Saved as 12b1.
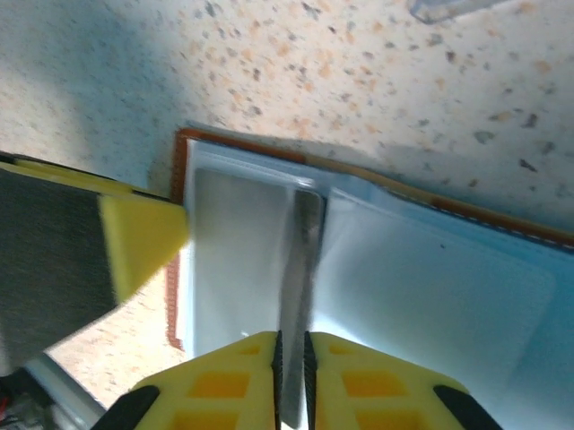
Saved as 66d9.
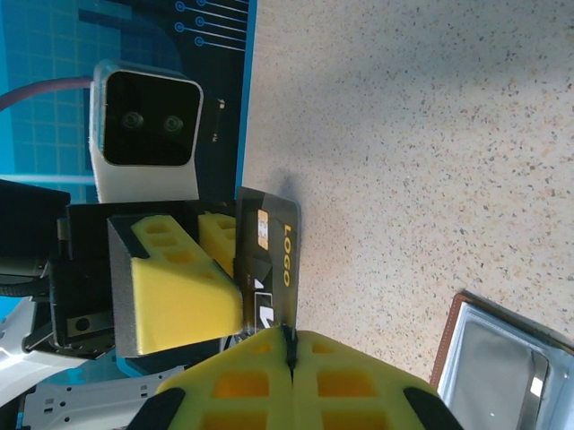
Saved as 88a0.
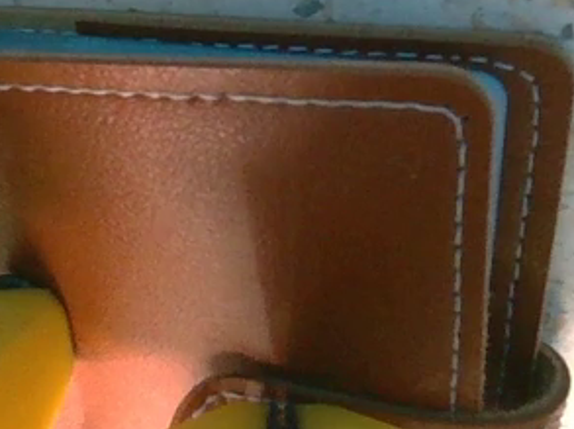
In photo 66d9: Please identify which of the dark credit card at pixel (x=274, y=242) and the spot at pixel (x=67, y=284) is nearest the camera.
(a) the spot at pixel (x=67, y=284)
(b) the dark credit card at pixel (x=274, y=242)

b

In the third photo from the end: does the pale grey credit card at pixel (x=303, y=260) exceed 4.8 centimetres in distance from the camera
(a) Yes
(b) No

a

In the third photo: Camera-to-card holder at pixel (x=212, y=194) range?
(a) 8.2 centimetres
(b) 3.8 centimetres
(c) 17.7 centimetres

a

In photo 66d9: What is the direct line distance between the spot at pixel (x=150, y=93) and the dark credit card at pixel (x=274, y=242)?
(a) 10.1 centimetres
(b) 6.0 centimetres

a

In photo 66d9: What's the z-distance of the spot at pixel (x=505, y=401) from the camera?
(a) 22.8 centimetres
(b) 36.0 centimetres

a

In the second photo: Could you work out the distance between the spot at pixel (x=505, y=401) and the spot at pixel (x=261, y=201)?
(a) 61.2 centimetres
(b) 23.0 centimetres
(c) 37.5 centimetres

b

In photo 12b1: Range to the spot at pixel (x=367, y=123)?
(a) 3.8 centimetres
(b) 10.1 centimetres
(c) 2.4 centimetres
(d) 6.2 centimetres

b

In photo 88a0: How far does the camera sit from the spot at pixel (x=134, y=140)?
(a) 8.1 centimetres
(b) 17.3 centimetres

a

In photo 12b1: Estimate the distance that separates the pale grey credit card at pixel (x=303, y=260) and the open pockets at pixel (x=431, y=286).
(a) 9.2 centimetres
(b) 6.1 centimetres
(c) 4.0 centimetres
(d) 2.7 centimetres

c

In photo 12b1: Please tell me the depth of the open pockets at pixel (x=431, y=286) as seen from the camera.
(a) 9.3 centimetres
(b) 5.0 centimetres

a

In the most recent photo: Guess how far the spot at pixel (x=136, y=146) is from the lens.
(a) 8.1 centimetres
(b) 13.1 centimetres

a

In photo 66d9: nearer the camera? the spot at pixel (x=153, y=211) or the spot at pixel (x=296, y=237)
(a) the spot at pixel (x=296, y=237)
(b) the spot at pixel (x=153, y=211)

a

